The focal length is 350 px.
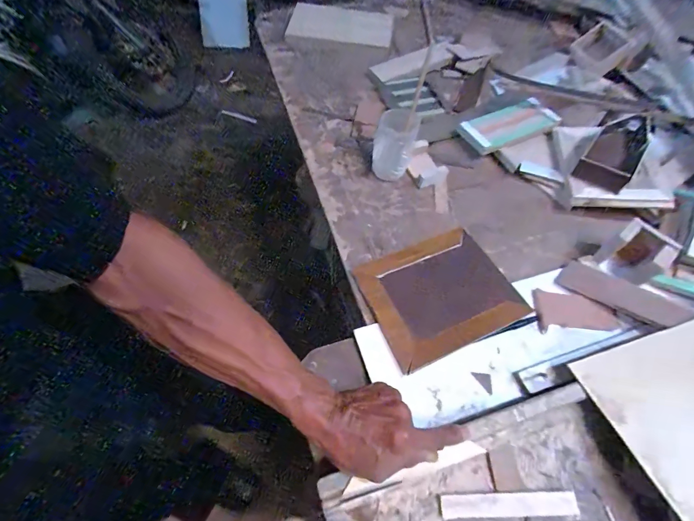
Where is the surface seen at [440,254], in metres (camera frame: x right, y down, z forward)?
(0.137, -0.009, 0.510)

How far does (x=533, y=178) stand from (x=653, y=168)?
0.167m

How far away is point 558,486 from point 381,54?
796 mm

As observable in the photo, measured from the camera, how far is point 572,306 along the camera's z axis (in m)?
0.471

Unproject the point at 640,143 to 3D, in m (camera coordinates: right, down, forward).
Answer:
(0.465, -0.185, 0.549)

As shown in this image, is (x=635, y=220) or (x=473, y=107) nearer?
(x=635, y=220)

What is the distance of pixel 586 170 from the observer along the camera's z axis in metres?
0.543

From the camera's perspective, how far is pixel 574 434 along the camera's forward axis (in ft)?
1.266

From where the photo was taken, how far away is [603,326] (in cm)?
45.6

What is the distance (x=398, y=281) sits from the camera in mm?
482

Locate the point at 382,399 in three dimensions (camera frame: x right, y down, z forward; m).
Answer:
(0.035, 0.137, 0.342)

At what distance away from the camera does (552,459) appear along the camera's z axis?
14.77 inches

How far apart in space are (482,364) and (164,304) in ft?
1.189

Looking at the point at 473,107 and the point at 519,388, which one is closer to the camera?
the point at 519,388

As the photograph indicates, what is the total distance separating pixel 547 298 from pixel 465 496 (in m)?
0.276

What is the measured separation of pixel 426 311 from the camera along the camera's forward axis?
45.9 centimetres

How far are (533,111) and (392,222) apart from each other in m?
0.357

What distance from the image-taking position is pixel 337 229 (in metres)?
0.534

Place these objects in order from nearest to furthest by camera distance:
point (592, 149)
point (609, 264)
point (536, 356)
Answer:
point (536, 356), point (609, 264), point (592, 149)

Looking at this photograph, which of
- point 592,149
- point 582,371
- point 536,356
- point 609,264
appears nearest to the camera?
point 582,371

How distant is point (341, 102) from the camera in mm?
664

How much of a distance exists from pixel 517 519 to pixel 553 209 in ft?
1.444

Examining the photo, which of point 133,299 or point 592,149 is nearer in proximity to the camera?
point 133,299
